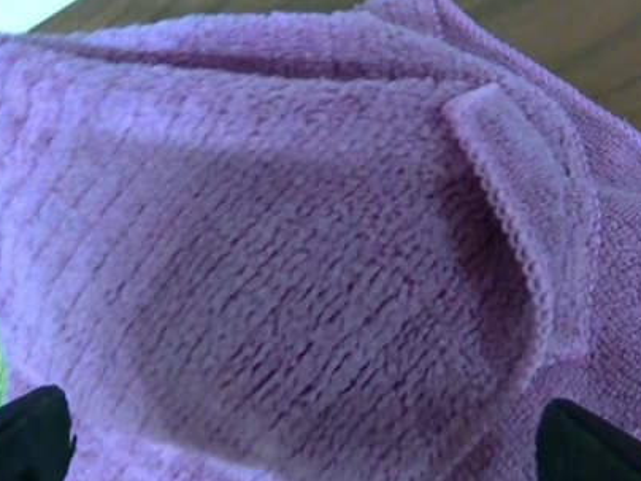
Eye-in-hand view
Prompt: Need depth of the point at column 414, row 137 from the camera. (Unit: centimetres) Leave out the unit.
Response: 10.5

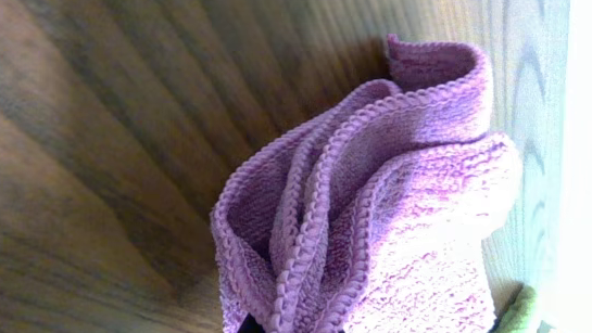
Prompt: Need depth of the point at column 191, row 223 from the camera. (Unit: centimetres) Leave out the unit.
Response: 9.9

